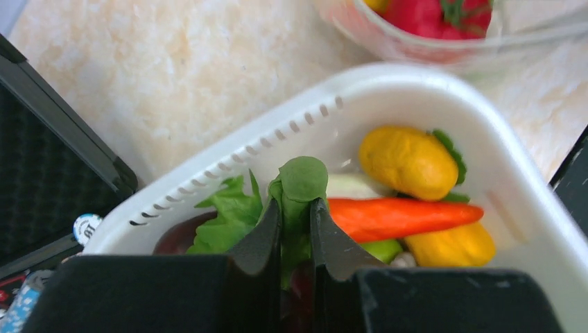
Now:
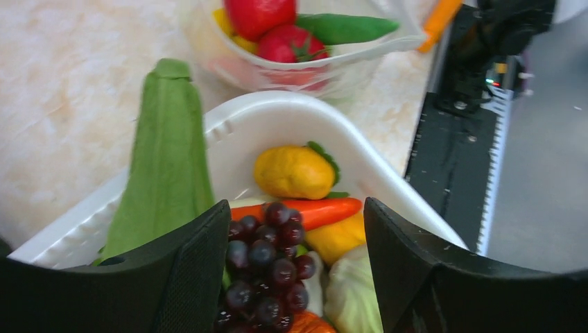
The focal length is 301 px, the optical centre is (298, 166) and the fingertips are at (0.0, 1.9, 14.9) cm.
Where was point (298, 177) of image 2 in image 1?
[411, 172]
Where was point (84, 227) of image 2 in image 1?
[196, 182]
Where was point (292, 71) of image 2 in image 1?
[434, 49]
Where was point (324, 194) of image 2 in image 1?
[440, 197]
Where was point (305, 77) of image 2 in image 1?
[449, 55]
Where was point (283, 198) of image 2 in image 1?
[388, 188]
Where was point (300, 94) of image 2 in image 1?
[438, 72]
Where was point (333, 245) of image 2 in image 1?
[433, 254]
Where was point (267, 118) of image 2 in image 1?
[389, 95]
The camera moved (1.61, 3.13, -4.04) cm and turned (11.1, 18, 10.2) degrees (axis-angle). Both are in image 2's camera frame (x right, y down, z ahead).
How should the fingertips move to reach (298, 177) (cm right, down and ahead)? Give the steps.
In image 1: (411, 172)
Lens distortion: small
With the camera's turn undone = (411, 172) rotated by (-11.1, -18, -10.2) degrees = (317, 218)
Parallax in y = 218 - 177 = 41 px
Pixels from centre = 218 - 166 = 52 px
Depth = (focal length * move down - pixels from centre * move ahead) / parallax = (301 * 3.13 - 52 * (-4.04)) / 41 = (942.13 - (-210.08)) / 41 = 1152.21 / 41 = 28.1 cm
Right of the camera = (x - centre x) * depth / focal length = (298 - 298) * 28.1 / 301 = 0.0 cm
Down from the camera = (y - centre y) * depth / focal length = (177 - 166) * 28.1 / 301 = 1.0 cm
From the fingertips = (right, down, depth) - fingertips = (0.0, 1.0, 28.1) - (0.0, 1.9, 14.9) = (0.0, -0.9, 13.2) cm
Would closing now pinch that exact spot? no
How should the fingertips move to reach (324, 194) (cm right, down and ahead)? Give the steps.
In image 1: (440, 197)
Lens distortion: small
With the camera's turn undone = (440, 197) rotated by (-11.1, -18, -10.2) degrees = (347, 236)
Parallax in y = 236 - 194 = 42 px
Pixels from centre = 236 - 166 = 70 px
Depth = (focal length * move down - pixels from centre * move ahead) / parallax = (301 * 3.13 - 70 * (-4.04)) / 42 = (942.13 - (-282.8)) / 42 = 1224.93 / 42 = 29.2 cm
Right of the camera = (x - centre x) * depth / focal length = (324 - 298) * 29.2 / 301 = 2.5 cm
Down from the camera = (y - centre y) * depth / focal length = (194 - 166) * 29.2 / 301 = 2.7 cm
From the fingertips = (right, down, depth) - fingertips = (2.5, 2.7, 29.2) - (0.0, 1.9, 14.9) = (2.5, 0.8, 14.3) cm
Would closing now pinch that exact spot? no
